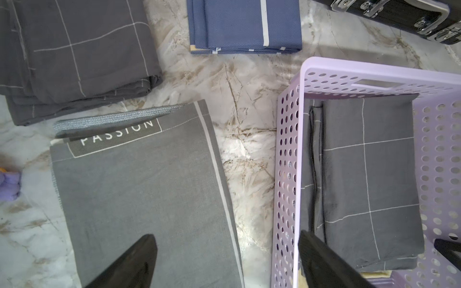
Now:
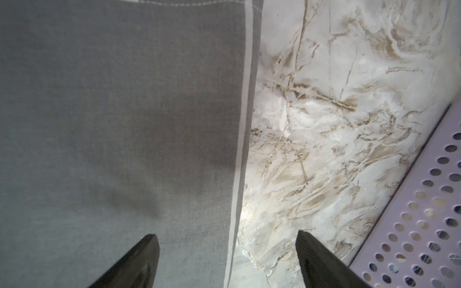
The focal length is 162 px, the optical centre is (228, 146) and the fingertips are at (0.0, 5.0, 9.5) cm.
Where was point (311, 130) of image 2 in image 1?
[263, 149]
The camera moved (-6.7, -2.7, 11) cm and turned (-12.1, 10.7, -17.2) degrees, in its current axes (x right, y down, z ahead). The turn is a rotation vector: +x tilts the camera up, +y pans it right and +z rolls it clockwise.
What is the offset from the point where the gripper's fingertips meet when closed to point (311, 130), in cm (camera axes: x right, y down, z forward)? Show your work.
Match in image 1: (263, 149)
Lens distortion: small
With the camera's turn undone = (263, 149) rotated by (12.1, -10.7, 17.2) degrees = (235, 121)
Disparity in x = 235 − 311 = -76 px
Pixels from centre = 235 − 228 = 7 px
Depth = (focal length × move right − pixels from centre × move ahead) ÷ disparity = (162 × (-6.7) − 7 × 11) ÷ (-76) = (-1085.4 − 77) ÷ (-76) = -1162.4 ÷ (-76) = 15.3 cm
Right of the camera = (x − centre x) × depth ÷ focal length = (311 − 228) × 15.3 ÷ 162 = 7.8 cm
Down from the camera = (y − centre y) × depth ÷ focal length = (130 − 146) × 15.3 ÷ 162 = -1.5 cm
Offset = (right, down, depth) − fingertips = (7.8, -1.5, 15.3) − (0.0, 5.0, 9.5) = (7.8, -6.5, 5.8) cm
Is that point where the fingertips would close? no
